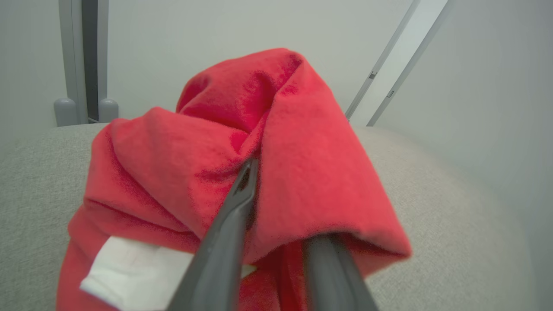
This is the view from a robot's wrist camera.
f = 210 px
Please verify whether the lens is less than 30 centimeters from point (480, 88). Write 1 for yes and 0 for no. 0
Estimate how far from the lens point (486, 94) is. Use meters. 0.662 meters
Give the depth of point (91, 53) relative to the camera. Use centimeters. 42.0 centimeters
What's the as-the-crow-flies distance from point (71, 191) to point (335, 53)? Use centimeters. 92.8 centimeters
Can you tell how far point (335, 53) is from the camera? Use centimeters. 86.7 centimeters
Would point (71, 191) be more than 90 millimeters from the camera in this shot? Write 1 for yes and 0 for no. 1
